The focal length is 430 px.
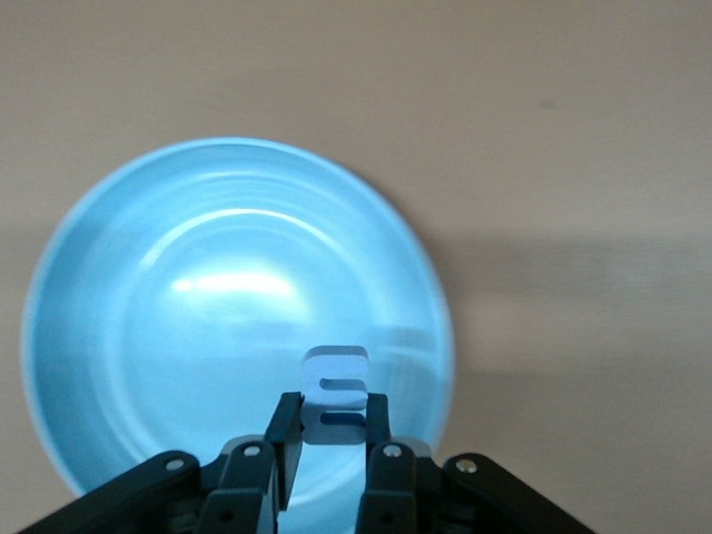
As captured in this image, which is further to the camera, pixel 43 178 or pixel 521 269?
pixel 43 178

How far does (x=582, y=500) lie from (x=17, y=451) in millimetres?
298

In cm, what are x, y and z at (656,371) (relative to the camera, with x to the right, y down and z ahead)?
(14.3, 4.8, 20.5)

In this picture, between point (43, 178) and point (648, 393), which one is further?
point (43, 178)

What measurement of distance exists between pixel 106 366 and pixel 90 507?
0.15 metres

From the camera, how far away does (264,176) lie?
0.21 metres

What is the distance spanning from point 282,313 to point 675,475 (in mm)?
206

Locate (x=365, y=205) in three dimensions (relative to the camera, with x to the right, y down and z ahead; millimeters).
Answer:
(3, -30, 193)

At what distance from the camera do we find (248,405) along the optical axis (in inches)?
8.56

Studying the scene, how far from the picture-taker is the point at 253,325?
8.53 inches

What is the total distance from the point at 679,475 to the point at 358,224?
0.640ft

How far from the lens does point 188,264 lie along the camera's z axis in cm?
21.9

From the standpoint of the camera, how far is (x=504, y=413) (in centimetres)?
21.2

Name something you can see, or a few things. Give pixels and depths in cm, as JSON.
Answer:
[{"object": "blue plate", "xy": [134, 334], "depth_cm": 22.1}]

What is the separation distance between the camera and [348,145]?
0.709 feet

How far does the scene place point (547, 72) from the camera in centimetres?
20.8

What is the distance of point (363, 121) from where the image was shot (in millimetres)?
215
